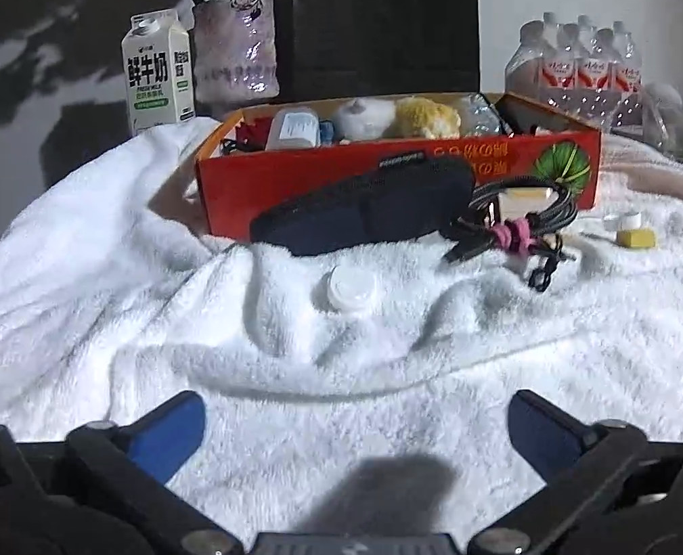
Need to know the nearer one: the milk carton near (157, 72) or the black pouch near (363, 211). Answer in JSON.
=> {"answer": "black pouch"}
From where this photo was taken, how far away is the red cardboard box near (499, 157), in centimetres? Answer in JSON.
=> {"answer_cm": 36.0}
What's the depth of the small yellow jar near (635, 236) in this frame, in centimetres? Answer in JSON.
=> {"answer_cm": 30.7}
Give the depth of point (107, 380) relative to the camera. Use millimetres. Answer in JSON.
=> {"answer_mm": 209}
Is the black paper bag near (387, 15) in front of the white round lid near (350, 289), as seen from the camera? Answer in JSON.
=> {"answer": false}
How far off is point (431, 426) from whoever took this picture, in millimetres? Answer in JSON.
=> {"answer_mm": 186}
